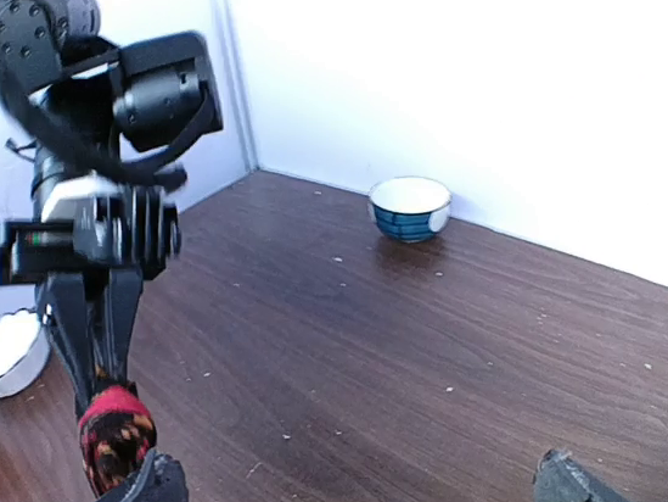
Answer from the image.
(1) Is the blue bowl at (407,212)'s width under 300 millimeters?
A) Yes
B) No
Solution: A
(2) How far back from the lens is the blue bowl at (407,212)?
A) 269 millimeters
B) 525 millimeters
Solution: B
